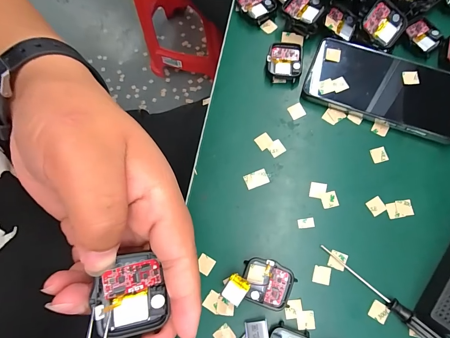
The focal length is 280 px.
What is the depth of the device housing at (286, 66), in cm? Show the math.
Edge pixels: (283, 42), (283, 83)
Real size ≈ 4.4 cm
Apparent size = 83 - 42 = 41 px
Distance = focal length · real size / apparent size = 280 · 4.4 / 41 = 30.0 cm
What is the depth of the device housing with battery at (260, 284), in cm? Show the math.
Edge pixels: (234, 275), (287, 300)
Real size ≈ 5.2 cm
Apparent size = √((287 - 234)² + (300 - 275)²) = 59 px
Distance = focal length · real size / apparent size = 280 · 5.2 / 59 = 24.7 cm
